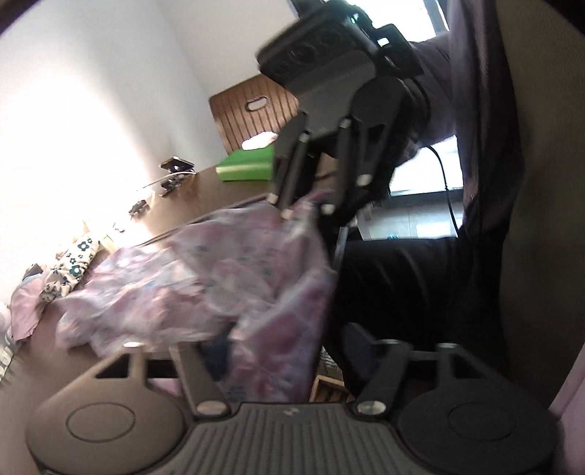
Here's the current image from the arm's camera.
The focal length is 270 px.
[request] Out of the surface at (179, 153) and the surface at (289, 217), which one is the farther away?
[reply] the surface at (179, 153)
[request] what's the gap in depth from the surface at (343, 149) to the surface at (273, 103)
[reply] 67.2 centimeters
[request] Quick one: depth of the surface at (386, 63)?
[reply] 14.4 centimeters
[request] Of the surface at (181, 447) and the surface at (446, 247), which sits deeper in the scene?
[reply] the surface at (446, 247)
[request] Distance from the surface at (273, 103) to the surface at (289, 217)?
[reply] 84.3 centimeters
[request] How far are the surface at (343, 149) and the surface at (179, 153) from each other?
[reply] 106.2 centimeters
